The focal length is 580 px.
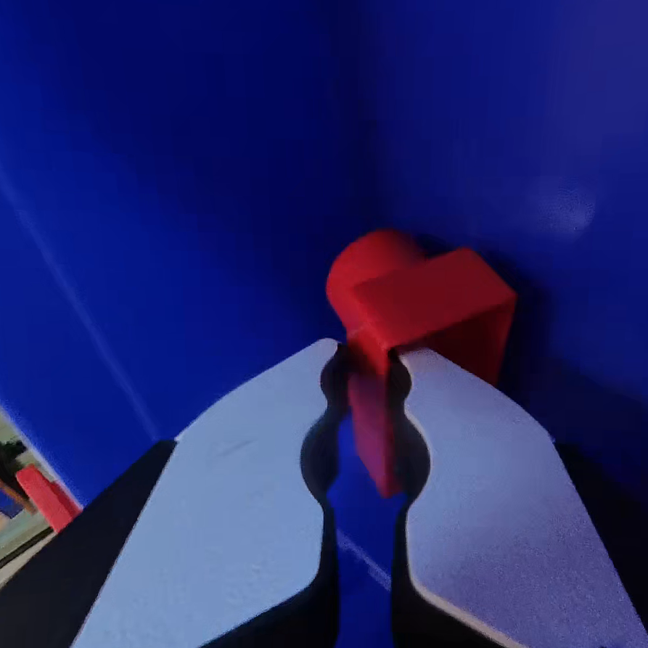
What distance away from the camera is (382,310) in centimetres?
12.4

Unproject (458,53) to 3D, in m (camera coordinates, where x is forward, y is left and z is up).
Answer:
(0.117, -0.027, 0.051)

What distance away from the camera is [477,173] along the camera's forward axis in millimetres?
127

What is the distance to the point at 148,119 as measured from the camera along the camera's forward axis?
0.127 meters

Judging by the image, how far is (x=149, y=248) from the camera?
13.8 cm

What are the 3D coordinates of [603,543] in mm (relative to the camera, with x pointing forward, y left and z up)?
(72, -38, -30)

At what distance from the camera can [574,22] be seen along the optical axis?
9.7cm

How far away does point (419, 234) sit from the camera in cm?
15.2

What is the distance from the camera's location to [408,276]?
0.130m

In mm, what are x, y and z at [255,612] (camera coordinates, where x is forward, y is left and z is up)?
(66, 8, -34)

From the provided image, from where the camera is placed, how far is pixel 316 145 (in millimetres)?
153

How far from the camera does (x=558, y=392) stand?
5.54 inches
